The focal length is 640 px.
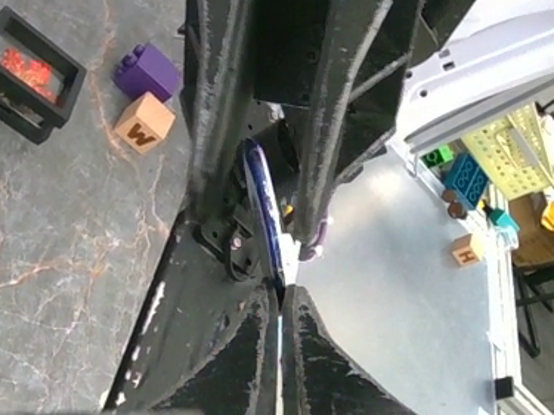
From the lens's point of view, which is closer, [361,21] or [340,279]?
[361,21]

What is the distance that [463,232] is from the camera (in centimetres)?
93.9

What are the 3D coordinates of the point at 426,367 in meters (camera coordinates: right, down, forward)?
(0.168, 0.180, 0.714)

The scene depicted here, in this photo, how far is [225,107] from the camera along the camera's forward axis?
0.502ft

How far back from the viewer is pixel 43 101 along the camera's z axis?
412mm

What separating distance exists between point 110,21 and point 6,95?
0.518 feet

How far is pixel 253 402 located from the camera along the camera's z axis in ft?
0.263

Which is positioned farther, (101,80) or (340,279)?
(340,279)

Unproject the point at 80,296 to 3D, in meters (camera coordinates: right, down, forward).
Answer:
(-0.128, 0.058, 0.418)

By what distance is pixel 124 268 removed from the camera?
45.3 cm

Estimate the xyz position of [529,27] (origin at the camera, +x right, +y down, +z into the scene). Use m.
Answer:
(0.179, -0.127, 0.448)

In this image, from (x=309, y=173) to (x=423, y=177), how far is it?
783mm

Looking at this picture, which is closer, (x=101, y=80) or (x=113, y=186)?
(x=113, y=186)

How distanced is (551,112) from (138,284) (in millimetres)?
1193

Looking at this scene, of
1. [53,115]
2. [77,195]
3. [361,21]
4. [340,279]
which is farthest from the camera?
[340,279]

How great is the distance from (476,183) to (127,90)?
62.8 centimetres

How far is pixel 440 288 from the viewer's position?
81.4 centimetres

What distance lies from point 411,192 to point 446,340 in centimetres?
20.4

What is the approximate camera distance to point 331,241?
2.181ft

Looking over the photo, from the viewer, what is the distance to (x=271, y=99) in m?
0.218

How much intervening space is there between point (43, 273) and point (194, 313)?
0.404 ft

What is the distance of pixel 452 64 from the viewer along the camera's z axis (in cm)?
47.1

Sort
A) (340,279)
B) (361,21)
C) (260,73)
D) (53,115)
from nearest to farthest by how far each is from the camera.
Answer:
(361,21), (260,73), (53,115), (340,279)
